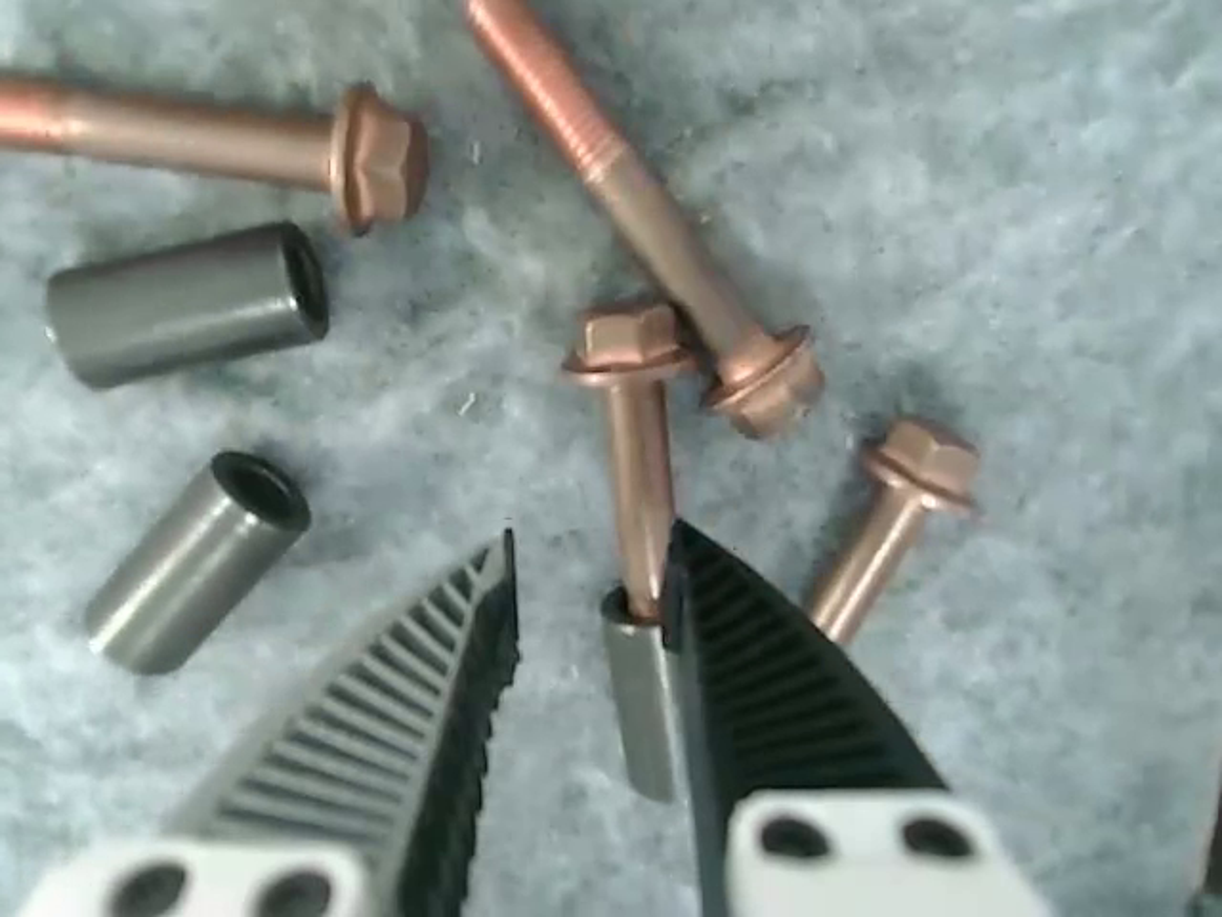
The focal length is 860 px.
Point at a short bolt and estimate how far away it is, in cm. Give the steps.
Pixel: (883, 526)
Opposite edges: (807, 596), (954, 436)
Size in the image = √((954 − 807)² + (596 − 436)²) = 217 px
True size ≈ 3.6 cm
Distance from the camera = focal length × true size / size in the image = 860 × 3.6 / 217 = 14.3 cm
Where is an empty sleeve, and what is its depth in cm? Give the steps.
Pixel: (182, 304)
Opposite edges: (51, 336), (321, 276)
Size in the image = √((321 − 51)² + (336 − 276)²) = 277 px
True size ≈ 3.7 cm
Distance from the camera = focal length × true size / size in the image = 860 × 3.7 / 277 = 11.5 cm
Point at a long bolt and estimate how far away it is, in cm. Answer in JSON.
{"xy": [611, 182], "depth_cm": 11.8}
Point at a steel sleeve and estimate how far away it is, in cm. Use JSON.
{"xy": [644, 698], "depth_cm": 14.3}
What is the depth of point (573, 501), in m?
0.141
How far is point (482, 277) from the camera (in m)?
0.129
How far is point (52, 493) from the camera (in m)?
0.141
